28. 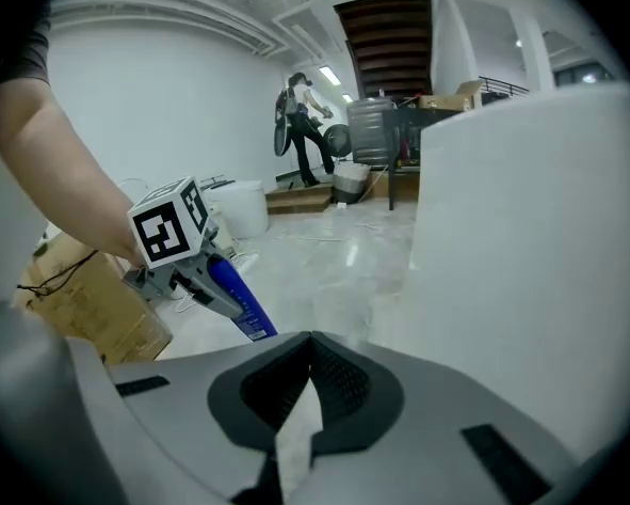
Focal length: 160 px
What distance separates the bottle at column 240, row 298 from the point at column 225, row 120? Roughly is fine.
2.2 m
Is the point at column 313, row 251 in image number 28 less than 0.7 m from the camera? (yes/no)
no
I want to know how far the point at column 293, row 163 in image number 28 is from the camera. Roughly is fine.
2.9 m
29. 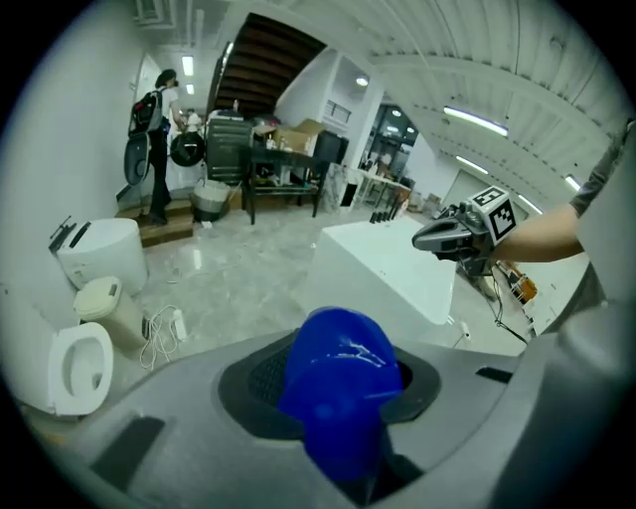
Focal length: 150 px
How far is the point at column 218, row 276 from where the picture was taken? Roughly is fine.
1.0 m
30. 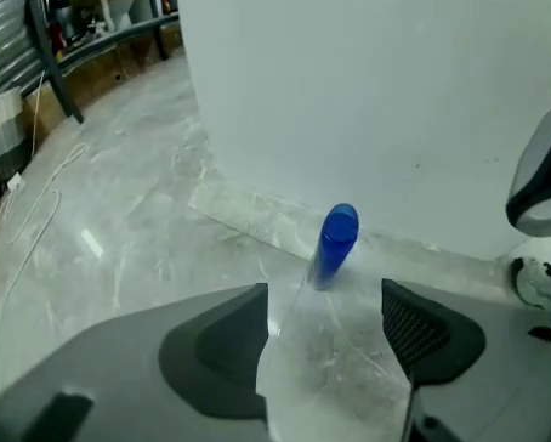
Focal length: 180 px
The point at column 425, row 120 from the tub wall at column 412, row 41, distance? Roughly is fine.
0.1 m
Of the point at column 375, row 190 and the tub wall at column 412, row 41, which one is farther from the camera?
the point at column 375, row 190
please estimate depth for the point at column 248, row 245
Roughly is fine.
0.3 m
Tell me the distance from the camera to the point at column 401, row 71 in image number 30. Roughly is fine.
0.1 m
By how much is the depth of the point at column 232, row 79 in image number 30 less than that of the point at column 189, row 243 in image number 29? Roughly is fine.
1.0 m
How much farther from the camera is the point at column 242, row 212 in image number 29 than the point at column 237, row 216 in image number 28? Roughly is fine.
0.6 m
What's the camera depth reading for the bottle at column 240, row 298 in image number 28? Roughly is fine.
0.2 m
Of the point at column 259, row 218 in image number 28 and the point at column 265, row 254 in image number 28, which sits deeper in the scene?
the point at column 259, row 218 in image number 28
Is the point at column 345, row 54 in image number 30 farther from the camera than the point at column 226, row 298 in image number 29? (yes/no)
no
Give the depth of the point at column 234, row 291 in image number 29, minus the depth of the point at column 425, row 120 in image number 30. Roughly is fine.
0.8 m
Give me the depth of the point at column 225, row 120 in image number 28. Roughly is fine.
1.4 m
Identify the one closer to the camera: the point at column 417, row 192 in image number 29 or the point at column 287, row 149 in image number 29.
the point at column 287, row 149 in image number 29
